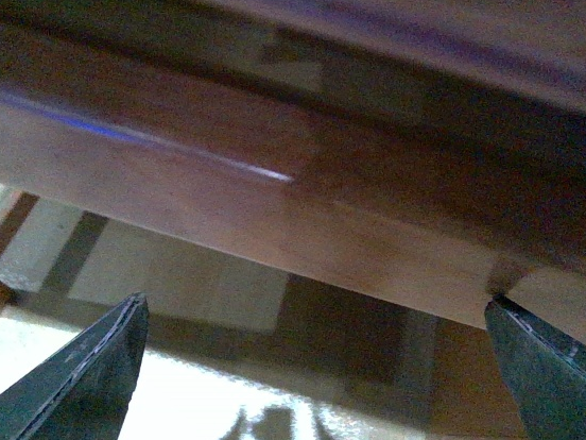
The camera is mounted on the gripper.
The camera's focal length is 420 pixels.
1. What's the camera's distance to the spot at 238,367?
about 670 mm
2. between the spot at 435,291 and the spot at 341,164 which is further from camera
the spot at 435,291
3. Can you estimate how far the spot at 310,412 is from the spot at 341,164?
about 649 mm
4. How long would a straight line from the spot at 238,367 to the spot at 242,386 be?
about 29 mm
5. What's the camera's distance to the spot at 242,386?
about 659 mm
6. Next: the spot at 96,393 or the spot at 310,412, which is closer to the camera?
the spot at 96,393
7. How far would I have to move to get from the spot at 435,291 to the spot at 248,198 in a straight line?
about 53 mm
8. How far does the spot at 248,198 lie from the point of view of this shot?
about 91 mm
